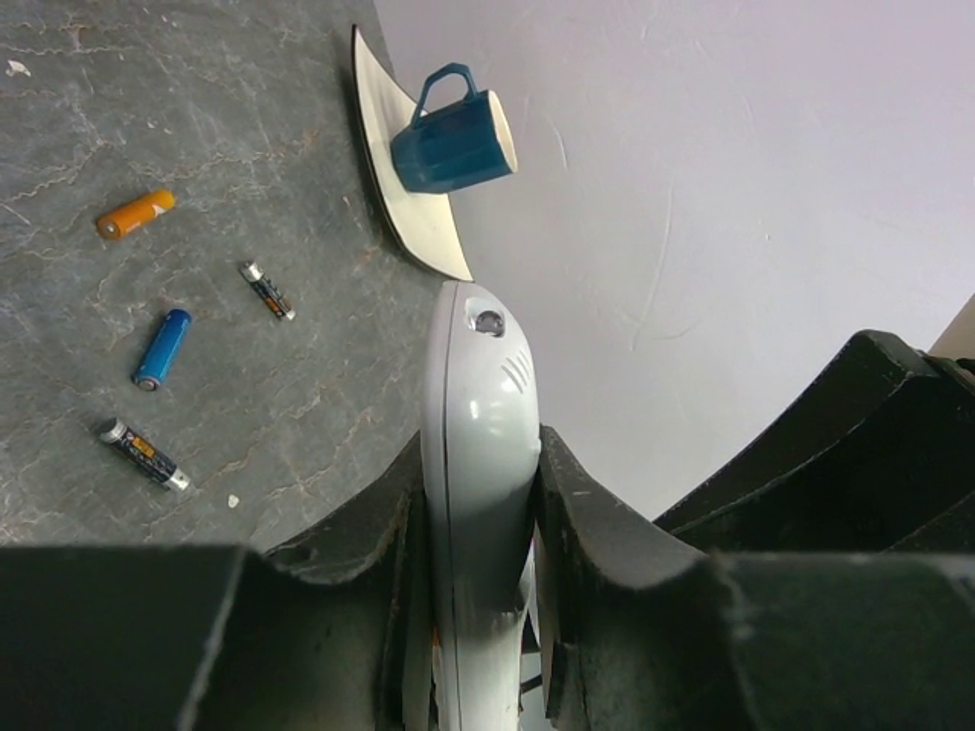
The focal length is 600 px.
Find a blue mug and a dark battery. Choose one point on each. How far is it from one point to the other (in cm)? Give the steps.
Blue mug: at (459, 145), depth ≈ 57.0 cm
Dark battery: at (116, 434), depth ≈ 23.0 cm
Difference across the image ≈ 26.3 cm
Depth difference = 57.0 - 23.0 = 34.0 cm
Total distance = sqrt(difference across the image^2 + depth difference^2) = sqrt(26.3^2 + 34.0^2) = 43.0 cm
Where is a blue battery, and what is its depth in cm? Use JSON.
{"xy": [163, 349], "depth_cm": 26.1}
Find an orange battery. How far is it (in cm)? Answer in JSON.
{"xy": [150, 206], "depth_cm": 27.2}
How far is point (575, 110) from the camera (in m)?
0.698
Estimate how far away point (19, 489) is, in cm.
19.9
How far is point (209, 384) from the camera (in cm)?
29.5
